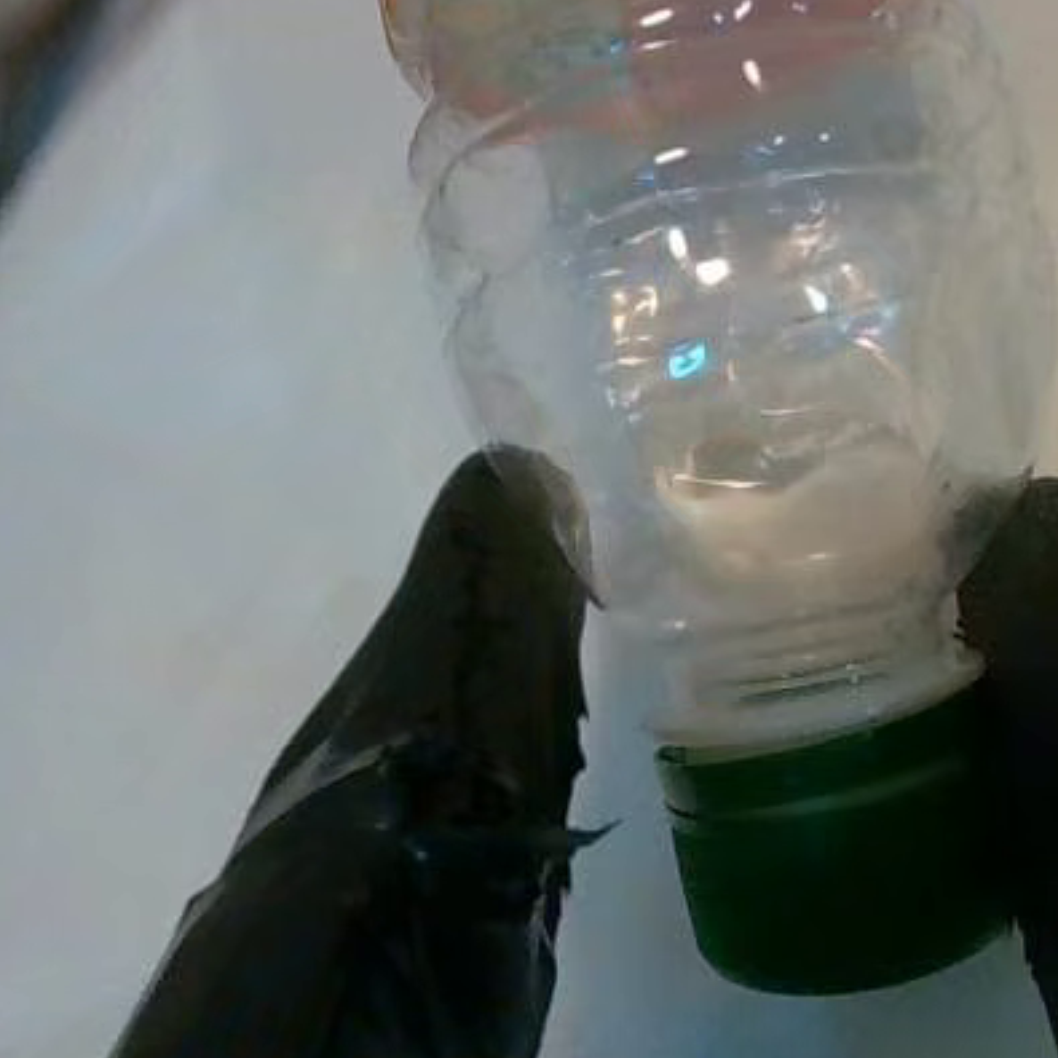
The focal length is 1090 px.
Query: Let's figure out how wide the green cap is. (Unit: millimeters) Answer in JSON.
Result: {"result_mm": 23}
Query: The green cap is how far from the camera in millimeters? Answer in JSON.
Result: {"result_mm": 76}
